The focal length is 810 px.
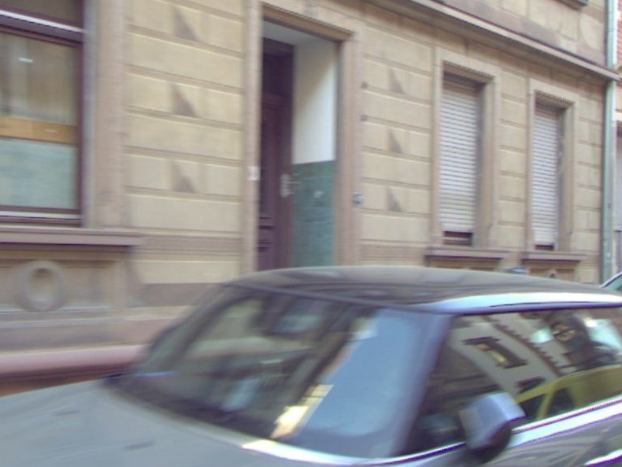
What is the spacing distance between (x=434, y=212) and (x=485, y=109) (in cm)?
174

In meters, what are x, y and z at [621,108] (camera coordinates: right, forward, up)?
(4.48, 12.70, 1.76)

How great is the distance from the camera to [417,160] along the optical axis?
893 cm

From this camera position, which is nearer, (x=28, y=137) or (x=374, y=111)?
(x=28, y=137)

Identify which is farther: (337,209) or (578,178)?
(578,178)

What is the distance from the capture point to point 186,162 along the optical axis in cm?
652

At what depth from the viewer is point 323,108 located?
833 cm

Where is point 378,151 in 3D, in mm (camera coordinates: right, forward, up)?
(656, 8427, 794)

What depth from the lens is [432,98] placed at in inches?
359

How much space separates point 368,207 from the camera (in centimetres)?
831

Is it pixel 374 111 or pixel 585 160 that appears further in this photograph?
pixel 585 160

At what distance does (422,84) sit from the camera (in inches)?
355

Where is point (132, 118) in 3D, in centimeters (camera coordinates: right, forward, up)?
(-138, 613, 86)

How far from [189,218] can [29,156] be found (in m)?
1.39

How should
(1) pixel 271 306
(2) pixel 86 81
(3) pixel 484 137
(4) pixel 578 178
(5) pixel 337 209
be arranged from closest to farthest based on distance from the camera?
(1) pixel 271 306, (2) pixel 86 81, (5) pixel 337 209, (3) pixel 484 137, (4) pixel 578 178

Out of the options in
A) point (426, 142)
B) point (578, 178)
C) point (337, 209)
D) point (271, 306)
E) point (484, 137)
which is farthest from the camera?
point (578, 178)

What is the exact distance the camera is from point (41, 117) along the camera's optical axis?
619 centimetres

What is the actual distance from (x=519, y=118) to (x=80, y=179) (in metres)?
6.31

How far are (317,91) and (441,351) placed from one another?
4.51 m

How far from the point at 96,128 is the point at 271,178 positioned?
2.88m

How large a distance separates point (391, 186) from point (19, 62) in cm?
405

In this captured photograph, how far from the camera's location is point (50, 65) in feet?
20.6

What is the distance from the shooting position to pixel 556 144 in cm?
1166
